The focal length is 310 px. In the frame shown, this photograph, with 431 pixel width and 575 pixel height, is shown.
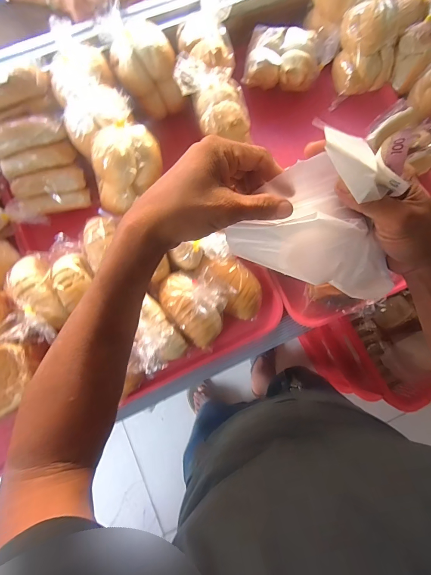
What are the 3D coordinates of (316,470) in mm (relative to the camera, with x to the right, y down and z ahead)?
(80, 146, 249)

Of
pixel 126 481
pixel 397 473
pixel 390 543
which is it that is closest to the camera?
pixel 390 543

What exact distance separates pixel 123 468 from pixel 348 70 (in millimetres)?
1437

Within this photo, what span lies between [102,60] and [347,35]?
0.47 m

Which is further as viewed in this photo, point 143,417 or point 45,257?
point 143,417

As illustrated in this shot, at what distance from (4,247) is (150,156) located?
0.32m

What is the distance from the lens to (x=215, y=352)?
0.60 m

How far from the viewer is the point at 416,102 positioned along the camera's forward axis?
2.089ft

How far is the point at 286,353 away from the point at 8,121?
114.2 centimetres

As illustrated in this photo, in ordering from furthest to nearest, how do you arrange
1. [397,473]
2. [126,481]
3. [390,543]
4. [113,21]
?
[126,481], [113,21], [397,473], [390,543]

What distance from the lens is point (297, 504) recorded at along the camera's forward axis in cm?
21.9

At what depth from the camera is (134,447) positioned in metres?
1.25

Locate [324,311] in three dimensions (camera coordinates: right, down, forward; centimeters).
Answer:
(20.5, 4.5, 58.3)

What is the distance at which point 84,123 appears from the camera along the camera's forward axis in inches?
20.17

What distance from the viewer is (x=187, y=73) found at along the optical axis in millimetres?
480

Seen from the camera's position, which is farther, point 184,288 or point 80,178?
point 80,178

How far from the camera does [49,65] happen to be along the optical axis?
1.770ft

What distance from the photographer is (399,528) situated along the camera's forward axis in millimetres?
187

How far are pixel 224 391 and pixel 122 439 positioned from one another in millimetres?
439

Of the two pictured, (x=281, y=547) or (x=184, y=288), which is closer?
(x=281, y=547)

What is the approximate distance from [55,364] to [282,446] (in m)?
0.21

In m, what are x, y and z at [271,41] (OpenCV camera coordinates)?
(0.113, -0.497, 0.622)

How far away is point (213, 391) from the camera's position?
127.0cm
